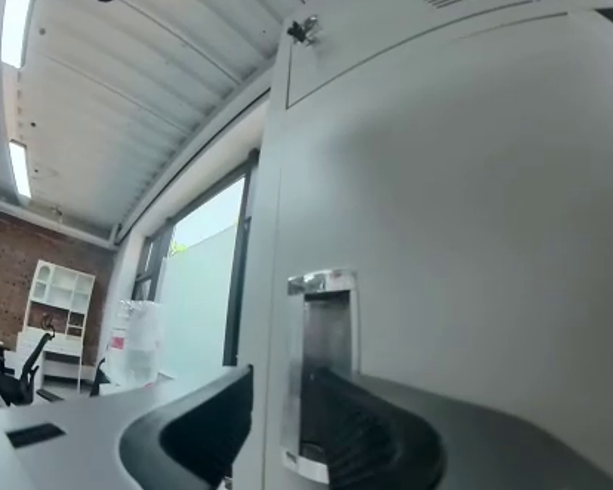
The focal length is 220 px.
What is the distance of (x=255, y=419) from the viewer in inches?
4.22

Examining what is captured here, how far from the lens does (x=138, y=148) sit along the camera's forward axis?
1.858 meters

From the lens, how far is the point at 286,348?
0.115m

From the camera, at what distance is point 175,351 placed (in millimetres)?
1653

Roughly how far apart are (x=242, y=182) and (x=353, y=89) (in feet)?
5.935

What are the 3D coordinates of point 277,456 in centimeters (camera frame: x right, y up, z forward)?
(-1.3, -11.5, 9.1)

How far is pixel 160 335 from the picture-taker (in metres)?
0.961

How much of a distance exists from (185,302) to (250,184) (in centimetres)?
118.1

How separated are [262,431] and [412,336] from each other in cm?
9.9

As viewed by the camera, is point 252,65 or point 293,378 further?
point 252,65

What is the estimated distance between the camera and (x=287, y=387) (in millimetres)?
105

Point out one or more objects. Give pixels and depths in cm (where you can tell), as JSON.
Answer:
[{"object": "handle", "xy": [319, 358], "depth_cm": 11.0}, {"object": "locker door", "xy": [505, 264]}]

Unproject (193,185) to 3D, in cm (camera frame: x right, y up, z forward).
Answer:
(-114.3, 61.7, 207.2)

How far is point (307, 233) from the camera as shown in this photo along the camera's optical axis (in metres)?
0.136

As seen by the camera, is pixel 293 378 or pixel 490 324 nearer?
pixel 490 324

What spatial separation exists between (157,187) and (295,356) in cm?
278.1

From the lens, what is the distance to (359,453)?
0.061 meters

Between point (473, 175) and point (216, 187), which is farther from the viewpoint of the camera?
point (216, 187)
